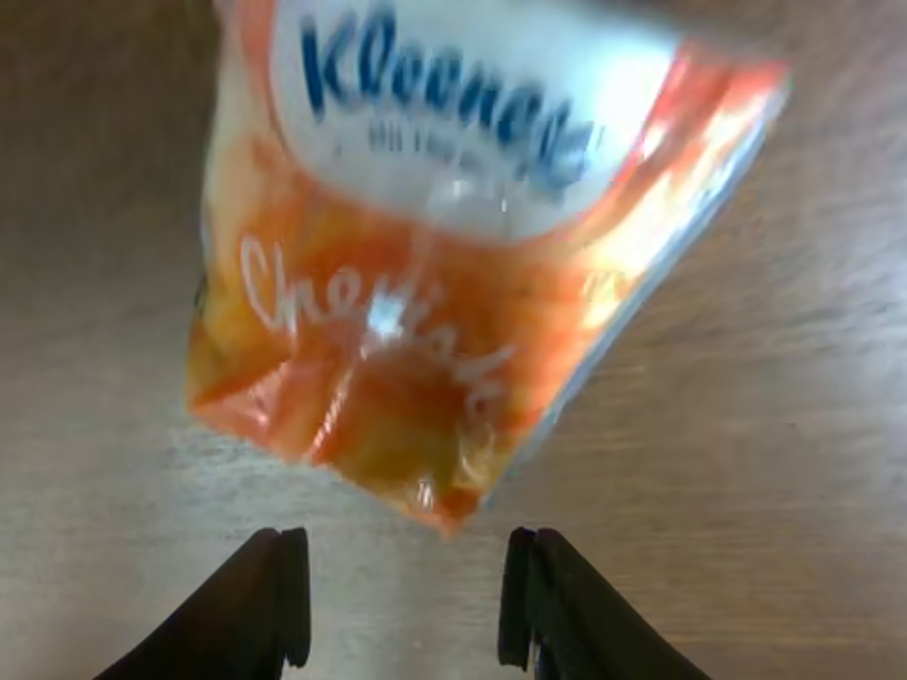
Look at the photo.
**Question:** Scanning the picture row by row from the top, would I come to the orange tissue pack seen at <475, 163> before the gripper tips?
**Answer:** Yep.

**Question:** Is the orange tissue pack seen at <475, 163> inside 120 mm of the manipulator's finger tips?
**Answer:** Yep.

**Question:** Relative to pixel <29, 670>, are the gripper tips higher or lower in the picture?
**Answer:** Higher.

